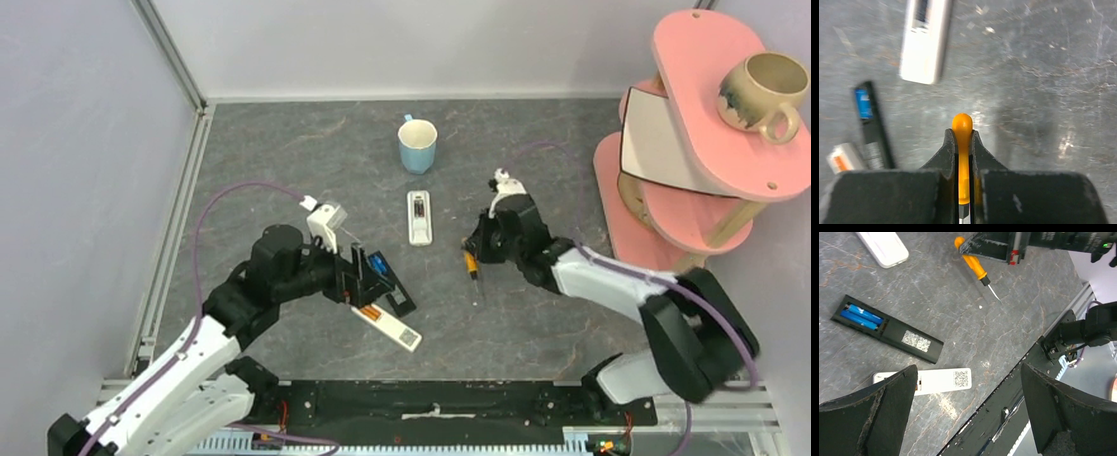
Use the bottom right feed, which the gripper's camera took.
how much to nudge the hand left or right for the black remote located at [888, 332]
(in millimeters) Use signs: + is right.
-111
In this wrist-cam shot, is the white remote located at [942, 380] on the left or the right side of the fingers?
left
Tell me how much farther the gripper must advance to line up with the black remote located at [888, 332]. (in millimeters)
96
What's the forward offset of the white remote located at [942, 380] from the fingertips along the tool axis? (in millimeters)
59
